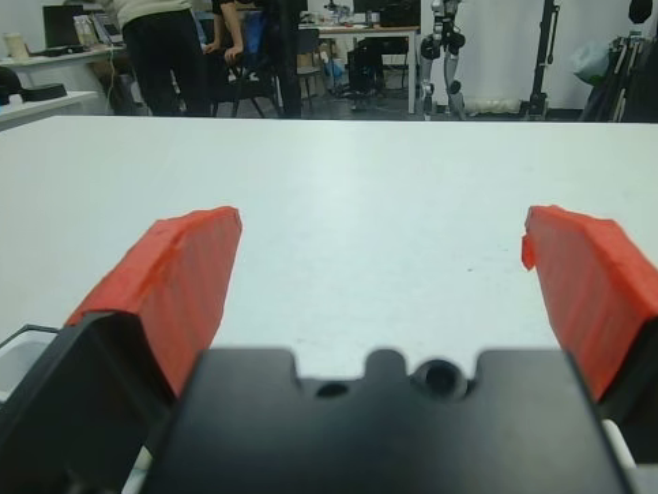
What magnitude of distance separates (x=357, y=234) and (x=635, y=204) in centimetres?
25.7

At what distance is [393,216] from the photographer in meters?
0.366

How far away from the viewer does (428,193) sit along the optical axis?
409 millimetres

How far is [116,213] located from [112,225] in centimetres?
3.4

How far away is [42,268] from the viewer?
0.336m

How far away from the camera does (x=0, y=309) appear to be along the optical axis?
0.288m

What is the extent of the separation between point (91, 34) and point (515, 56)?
2.397 m

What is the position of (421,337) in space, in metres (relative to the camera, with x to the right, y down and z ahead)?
(0.050, 0.049, 0.216)

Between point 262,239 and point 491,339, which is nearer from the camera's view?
point 491,339

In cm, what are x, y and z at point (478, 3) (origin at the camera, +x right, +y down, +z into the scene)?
(80.6, -131.3, 213.1)

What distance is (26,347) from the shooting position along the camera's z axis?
0.711ft

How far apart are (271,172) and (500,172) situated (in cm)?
27.1

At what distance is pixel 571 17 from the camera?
2014mm

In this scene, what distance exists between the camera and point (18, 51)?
2.141m

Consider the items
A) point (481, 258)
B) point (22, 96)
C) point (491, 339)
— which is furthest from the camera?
point (22, 96)

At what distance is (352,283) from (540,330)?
12.1 centimetres

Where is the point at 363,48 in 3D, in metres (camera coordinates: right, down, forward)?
(0.232, -1.326, 2.739)

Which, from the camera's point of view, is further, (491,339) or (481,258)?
(481,258)

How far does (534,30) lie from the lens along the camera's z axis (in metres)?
2.107

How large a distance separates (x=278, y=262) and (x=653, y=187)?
0.372 m

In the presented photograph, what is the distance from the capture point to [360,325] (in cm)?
23.2

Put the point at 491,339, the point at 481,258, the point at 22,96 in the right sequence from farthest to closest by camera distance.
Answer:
the point at 22,96
the point at 481,258
the point at 491,339

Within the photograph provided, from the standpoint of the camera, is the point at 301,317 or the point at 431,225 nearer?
the point at 301,317
